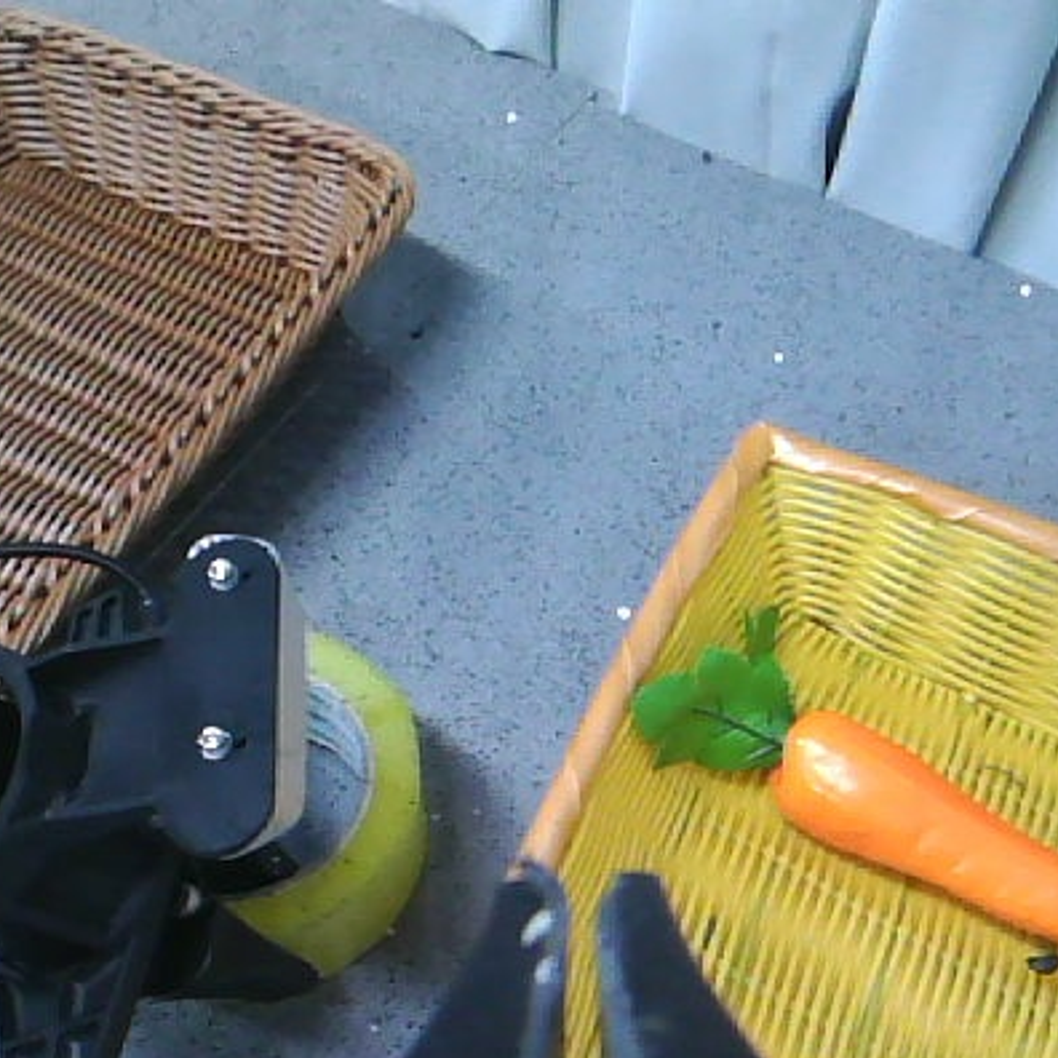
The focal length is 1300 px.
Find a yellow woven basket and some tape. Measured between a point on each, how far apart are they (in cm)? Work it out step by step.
Yellow woven basket: at (1043, 661), depth ~ 46.6 cm
Tape: at (329, 915), depth ~ 38.5 cm
Gap across the image ~ 24.9 cm
Depth gap = 46.6 - 38.5 = 8.1 cm
Distance = sqrt(gap across the image**2 + depth gap**2) = sqrt(24.9**2 + 8.1**2) = 26.2 cm
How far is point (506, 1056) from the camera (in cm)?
8.2
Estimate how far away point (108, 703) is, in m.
0.281
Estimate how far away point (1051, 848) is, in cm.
41.7
